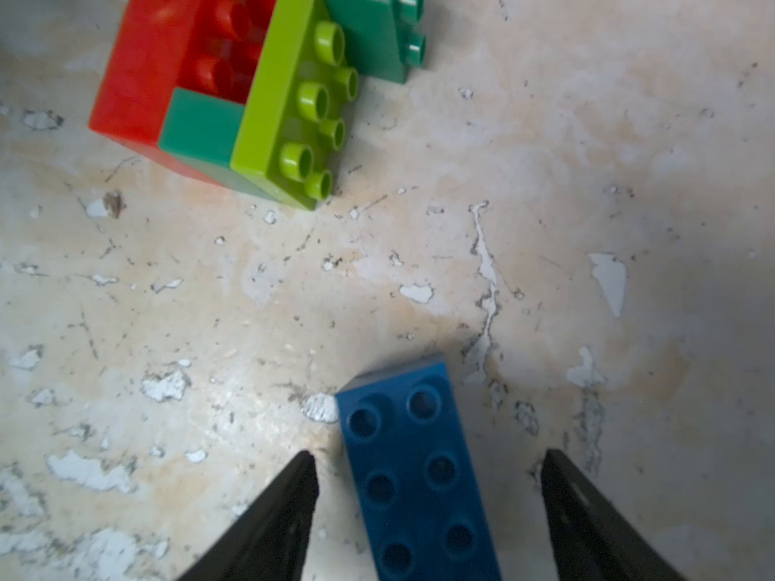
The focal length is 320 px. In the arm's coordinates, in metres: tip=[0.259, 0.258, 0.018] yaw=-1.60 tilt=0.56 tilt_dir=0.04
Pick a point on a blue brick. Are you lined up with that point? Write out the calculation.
Blue brick: at (400, 418)
Going straight down, the gripper lands at: (421, 467)
Gap right in the picture: about -0.005 m
Gap up in the picture: about 0.016 m
Picture right, in the arm's axes = (cos(yaw), sin(yaw)) = (cos(-1.60), sin(-1.60)) = (-0.029, -1.000)
Picture up, in the arm's axes = (-sin(yaw), cos(yaw)) = (1.000, -0.029)
Move = gap right * picture right + gap up * picture up = -0.005 * (-0.029, -1.000) + 0.016 * (1.000, -0.029) = (0.016, 0.005) m
New position = tip + move = (0.259, 0.258) + (0.016, 0.005) = (0.275, 0.263) m
Distance to move = sqrt(0.016^2 + 0.005^2) = 0.017 m
Lined up (within 0.02 m)? 0.017 < 0.02, so yes
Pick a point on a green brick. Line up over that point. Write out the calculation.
Green brick: at (293, 128)
Going straight down, the gripper lands at: (421, 467)
Gap right in the picture: about -0.035 m
Gap up in the picture: about 0.087 m
Picture right, in the arm's axes = (cos(yaw), sin(yaw)) = (cos(-1.60), sin(-1.60)) = (-0.029, -1.000)
Picture up, in the arm's axes = (-sin(yaw), cos(yaw)) = (1.000, -0.029)
Move = gap right * picture right + gap up * picture up = -0.035 * (-0.029, -1.000) + 0.087 * (1.000, -0.029) = (0.088, 0.032) m
New position = tip + move = (0.259, 0.258) + (0.088, 0.032) = (0.347, 0.290) m
Distance to move = sqrt(0.088^2 + 0.032^2) = 0.094 m
Lined up before the move (within 0.02 m)? 0.094 >= 0.02, so no
